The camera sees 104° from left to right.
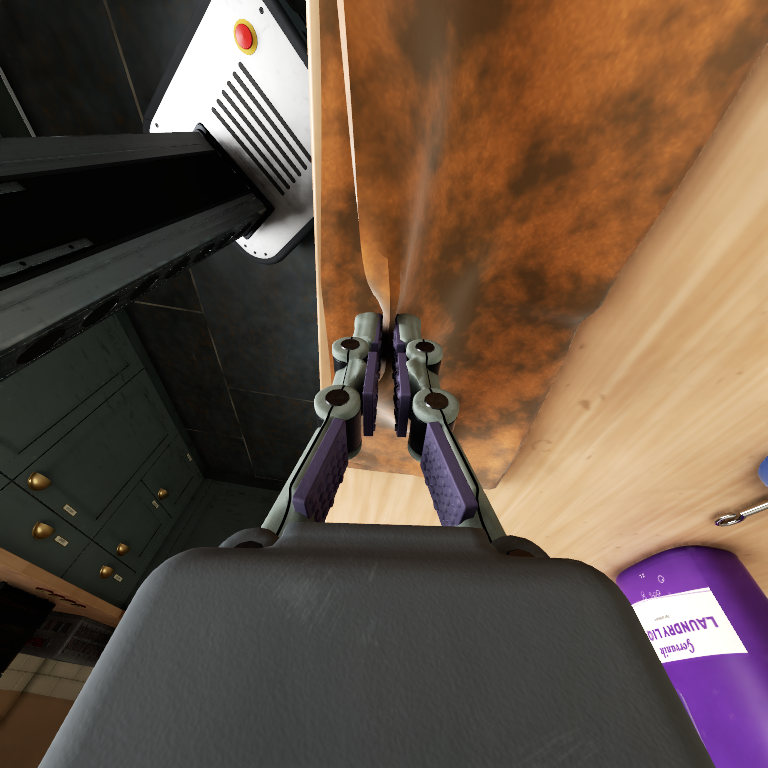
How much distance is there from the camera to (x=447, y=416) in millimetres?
91

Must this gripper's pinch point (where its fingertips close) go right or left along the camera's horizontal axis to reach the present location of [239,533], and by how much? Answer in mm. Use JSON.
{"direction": "left", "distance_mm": 32}

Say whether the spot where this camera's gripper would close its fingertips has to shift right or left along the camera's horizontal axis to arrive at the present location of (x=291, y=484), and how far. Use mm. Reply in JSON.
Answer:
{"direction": "left", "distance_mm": 24}

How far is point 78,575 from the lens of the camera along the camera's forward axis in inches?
50.89

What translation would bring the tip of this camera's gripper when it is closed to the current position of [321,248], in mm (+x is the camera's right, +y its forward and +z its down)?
(-41, 50, -71)

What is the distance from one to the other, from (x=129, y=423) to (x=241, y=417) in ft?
1.677

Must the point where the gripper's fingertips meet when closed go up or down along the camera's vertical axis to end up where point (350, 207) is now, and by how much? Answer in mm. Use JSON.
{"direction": "up", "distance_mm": 87}

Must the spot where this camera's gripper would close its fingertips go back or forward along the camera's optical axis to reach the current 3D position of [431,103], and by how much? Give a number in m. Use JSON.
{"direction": "back", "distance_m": 0.021}

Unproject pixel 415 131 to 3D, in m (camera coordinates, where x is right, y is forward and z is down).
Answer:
(0.012, 0.115, -0.097)

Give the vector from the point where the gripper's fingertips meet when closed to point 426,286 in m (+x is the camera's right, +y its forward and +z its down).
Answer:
(0.022, 0.024, -0.038)

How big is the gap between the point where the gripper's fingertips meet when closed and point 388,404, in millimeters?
56

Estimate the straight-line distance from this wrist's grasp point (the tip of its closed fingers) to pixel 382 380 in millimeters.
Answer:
20

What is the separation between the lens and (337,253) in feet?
0.625

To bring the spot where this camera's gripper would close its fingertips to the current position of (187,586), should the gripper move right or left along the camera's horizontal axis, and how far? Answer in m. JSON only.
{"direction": "left", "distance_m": 0.030}

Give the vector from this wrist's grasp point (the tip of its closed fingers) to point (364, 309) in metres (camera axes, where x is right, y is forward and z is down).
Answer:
(-0.015, 0.076, -0.039)

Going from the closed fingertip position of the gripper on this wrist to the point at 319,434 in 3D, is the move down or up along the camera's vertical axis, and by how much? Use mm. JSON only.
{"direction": "down", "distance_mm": 29}

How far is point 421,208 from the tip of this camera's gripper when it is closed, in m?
0.067

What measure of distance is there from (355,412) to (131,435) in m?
1.843

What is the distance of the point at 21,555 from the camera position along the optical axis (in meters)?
1.062

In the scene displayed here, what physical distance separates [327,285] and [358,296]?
2.2 cm
